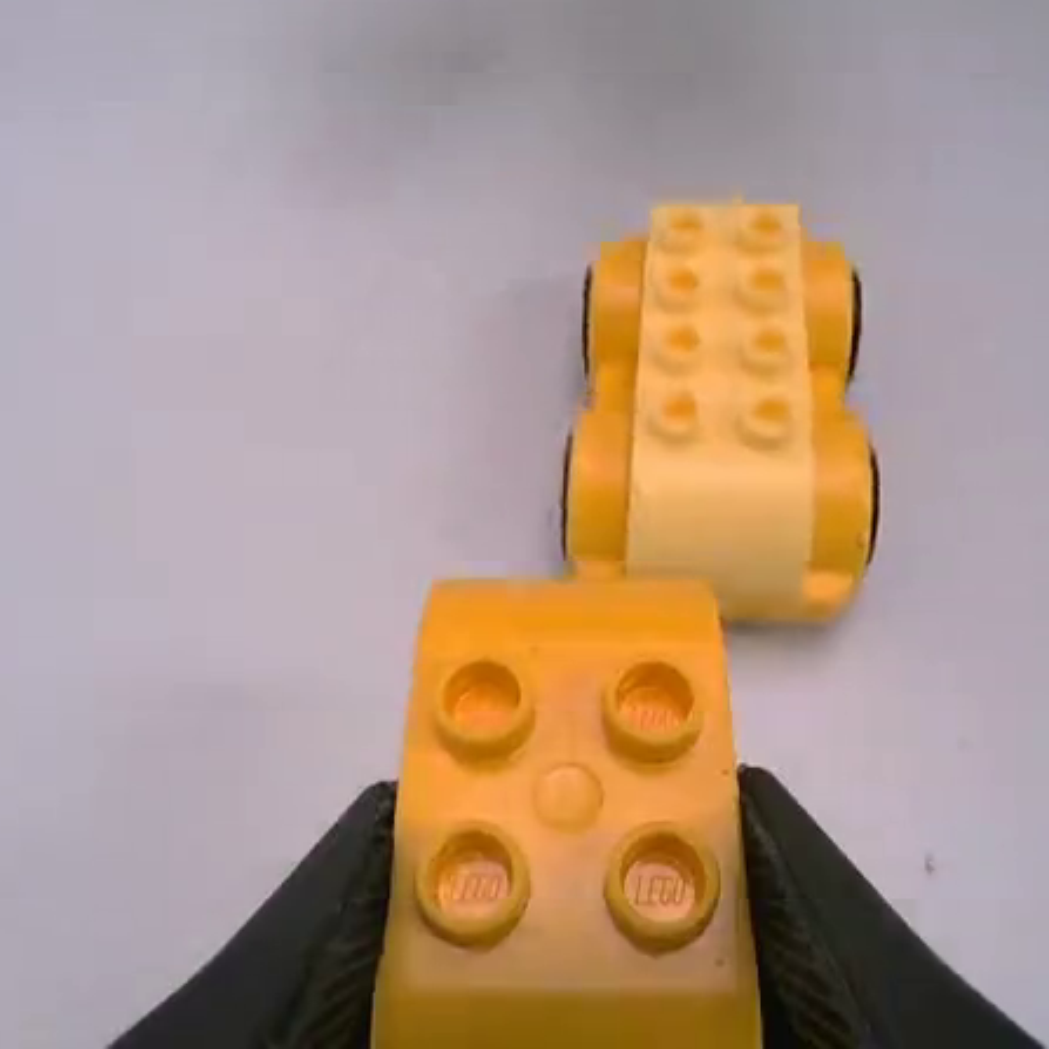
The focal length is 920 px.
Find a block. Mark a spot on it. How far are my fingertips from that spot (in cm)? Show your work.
Where the fingertips would meet: pixel (569, 827), depth ≈ 9.5 cm
Block: pixel (569, 909), depth ≈ 7.9 cm
Ahead = object depth − fingertip depth = 7.9 − 9.5 = -1.6 cm
Right of the fingertips ≈ 0.0 cm
Down from the fingertips ≈ 0.1 cm
Distance = √(ahead² + right² + down²) = √((-1.6)² + 0.0² + 0.1²) = 1.6 cm
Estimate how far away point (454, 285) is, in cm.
24.4
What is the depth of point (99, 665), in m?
0.190
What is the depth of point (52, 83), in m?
0.310
